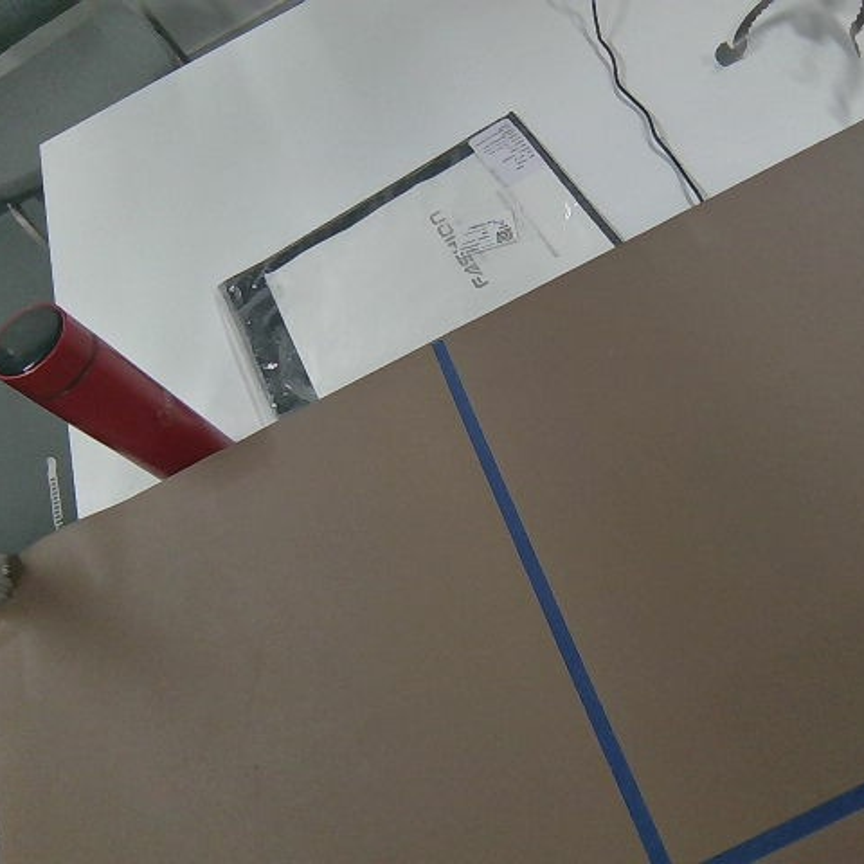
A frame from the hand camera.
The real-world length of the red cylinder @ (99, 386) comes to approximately 16.3 cm.
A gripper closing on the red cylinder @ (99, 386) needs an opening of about 6.0 cm.
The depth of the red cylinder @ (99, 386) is 59.1 cm.
